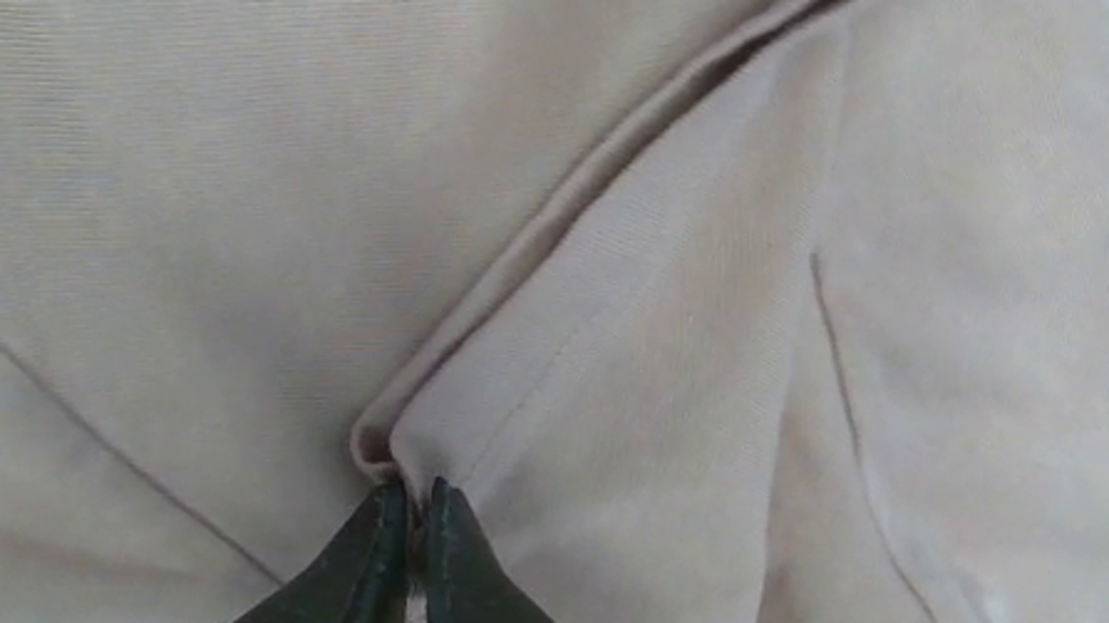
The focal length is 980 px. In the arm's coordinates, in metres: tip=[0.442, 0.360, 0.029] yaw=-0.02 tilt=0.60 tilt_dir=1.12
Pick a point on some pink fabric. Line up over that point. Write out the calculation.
Pink fabric: pixel (410, 470)
Going straight down, the gripper lands at: (406, 488)
Offset right in the image ≈ 0.000 m
Offset up in the image ≈ 0.006 m
Image right, in the arm's axes = (cos(yaw), sin(yaw)) = (cos(-0.02), sin(-0.02)) = (1.000, -0.020)
Image up, in the arm's axes = (-sin(yaw), cos(yaw)) = (0.020, 1.000)
Move = offset right × image right + offset up × image up = 0.000 × (1.000, -0.020) + 0.006 × (0.020, 1.000) = (0.000, 0.006) m
New position = tip + move = (0.442, 0.360) + (0.000, 0.006) = (0.442, 0.366) m
Length of the move = √(0.000² + 0.006²) = 0.006 m
Lined up before moving (within 0.02 m)? 0.006 < 0.02, so yes
